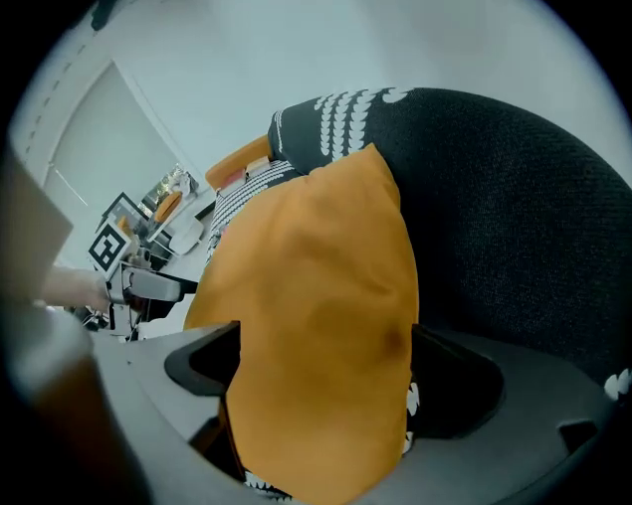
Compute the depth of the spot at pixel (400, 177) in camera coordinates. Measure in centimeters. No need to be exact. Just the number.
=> 19
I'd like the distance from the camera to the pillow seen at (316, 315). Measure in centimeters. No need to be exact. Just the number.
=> 13
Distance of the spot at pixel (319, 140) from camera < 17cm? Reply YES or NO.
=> NO.
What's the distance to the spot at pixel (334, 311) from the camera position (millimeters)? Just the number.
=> 126
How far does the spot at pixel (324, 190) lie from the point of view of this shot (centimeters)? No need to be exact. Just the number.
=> 19
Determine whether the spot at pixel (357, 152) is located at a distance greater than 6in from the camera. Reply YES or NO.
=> YES.
